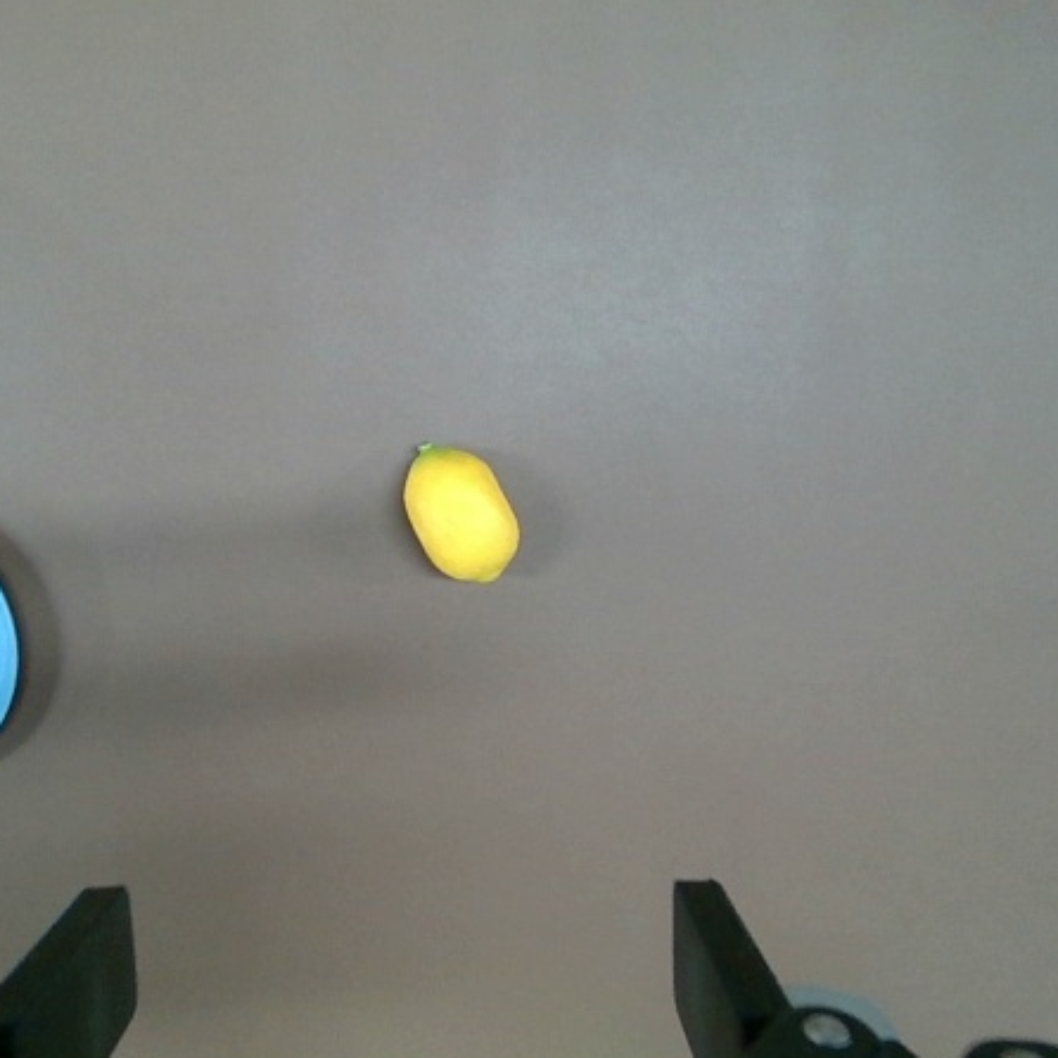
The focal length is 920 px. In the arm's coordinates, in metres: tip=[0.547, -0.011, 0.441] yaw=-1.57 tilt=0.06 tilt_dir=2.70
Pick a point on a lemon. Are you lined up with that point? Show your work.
Lemon: pixel (463, 520)
Spot straight below the gripper: (458, 549)
Gap right in the picture ≈ 0.004 m
Gap up in the picture ≈ 0.017 m
Picture right, in the arm's axes = (cos(yaw), sin(yaw)) = (cos(-1.57), sin(-1.57)) = (0.001, -1.000)
Picture up, in the arm's axes = (-sin(yaw), cos(yaw)) = (1.000, 0.001)
Move = gap right * picture right + gap up * picture up = 0.004 * (0.001, -1.000) + 0.017 * (1.000, 0.001) = (0.017, -0.004) m
Goal = tip + move = (0.547, -0.011) + (0.017, -0.004) = (0.564, -0.015) m
Length of the move = sqrt(0.017^2 + (-0.004)^2) = 0.017 m
Lined up (within 0.02 m)? 0.017 < 0.02, so yes
